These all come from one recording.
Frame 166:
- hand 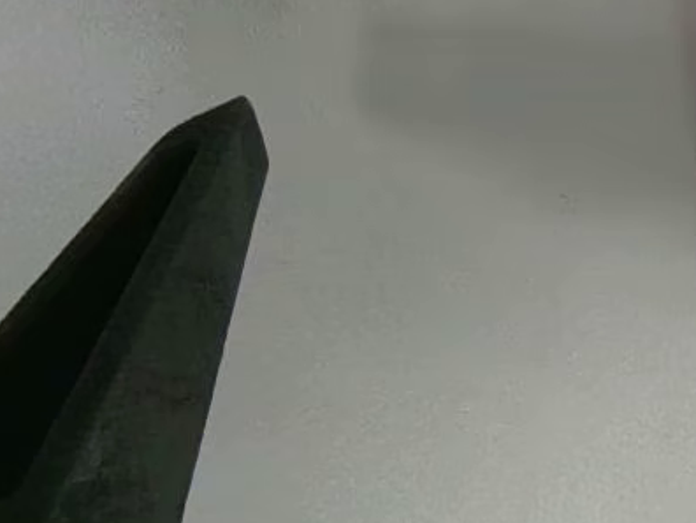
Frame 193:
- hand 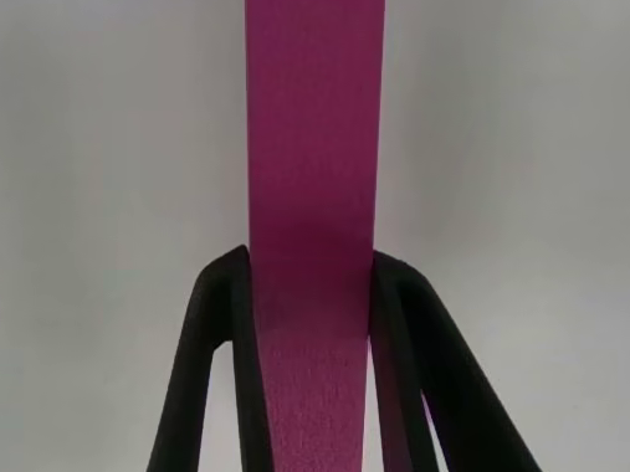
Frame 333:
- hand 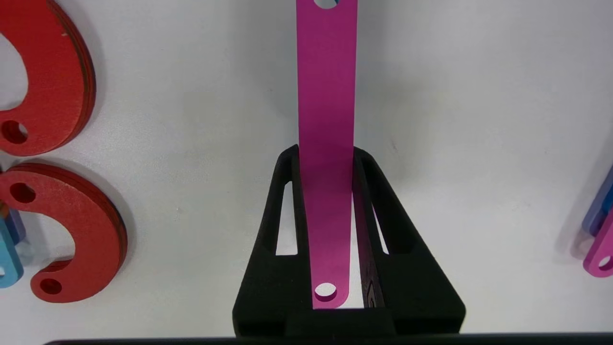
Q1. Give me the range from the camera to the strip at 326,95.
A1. 105 mm

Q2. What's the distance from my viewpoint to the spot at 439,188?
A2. 151 mm

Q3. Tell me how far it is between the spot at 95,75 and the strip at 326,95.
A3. 95 mm

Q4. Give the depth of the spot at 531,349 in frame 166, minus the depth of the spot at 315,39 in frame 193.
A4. 40 mm

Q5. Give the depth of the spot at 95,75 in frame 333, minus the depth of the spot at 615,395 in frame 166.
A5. -29 mm

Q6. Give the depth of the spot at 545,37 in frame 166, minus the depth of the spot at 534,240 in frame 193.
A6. -56 mm

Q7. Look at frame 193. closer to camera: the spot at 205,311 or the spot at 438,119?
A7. The spot at 205,311

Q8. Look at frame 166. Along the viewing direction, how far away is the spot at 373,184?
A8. 146 mm

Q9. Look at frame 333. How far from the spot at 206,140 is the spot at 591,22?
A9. 170 mm

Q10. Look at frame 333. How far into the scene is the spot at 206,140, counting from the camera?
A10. 136 mm

